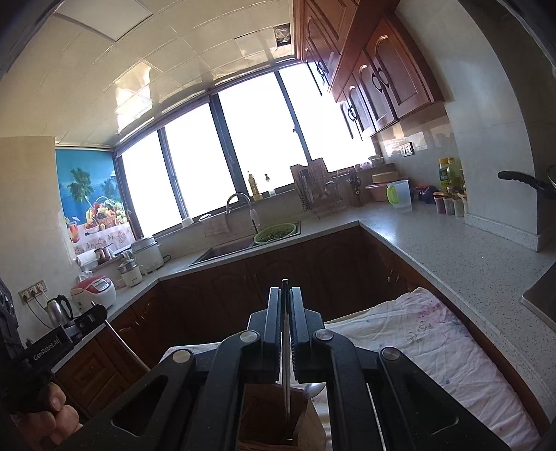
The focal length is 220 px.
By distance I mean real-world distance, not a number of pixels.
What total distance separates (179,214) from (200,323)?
113.8 cm

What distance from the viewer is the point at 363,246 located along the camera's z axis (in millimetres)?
1195

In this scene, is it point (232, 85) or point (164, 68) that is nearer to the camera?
point (164, 68)

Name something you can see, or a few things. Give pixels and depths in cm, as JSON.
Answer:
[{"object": "spoon bowl", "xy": [313, 389], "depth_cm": 17.2}]

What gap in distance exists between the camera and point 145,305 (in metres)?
1.166

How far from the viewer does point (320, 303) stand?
1.297 m

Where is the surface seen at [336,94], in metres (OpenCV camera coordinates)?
(0.446, -1.029, 1.431)

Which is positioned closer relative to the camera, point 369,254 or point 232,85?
point 369,254

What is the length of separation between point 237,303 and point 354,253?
80.5 centimetres

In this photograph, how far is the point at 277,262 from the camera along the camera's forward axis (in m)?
1.270

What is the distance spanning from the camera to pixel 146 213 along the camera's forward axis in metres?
2.095

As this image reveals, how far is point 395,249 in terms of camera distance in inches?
26.48

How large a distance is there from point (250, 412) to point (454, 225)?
852 mm

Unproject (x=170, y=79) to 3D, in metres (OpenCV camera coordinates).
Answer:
(-0.903, -1.244, 1.358)

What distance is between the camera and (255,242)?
1.440 meters

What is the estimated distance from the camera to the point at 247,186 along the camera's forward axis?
1.923 m

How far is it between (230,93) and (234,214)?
121.6 centimetres

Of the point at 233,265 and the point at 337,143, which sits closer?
the point at 233,265
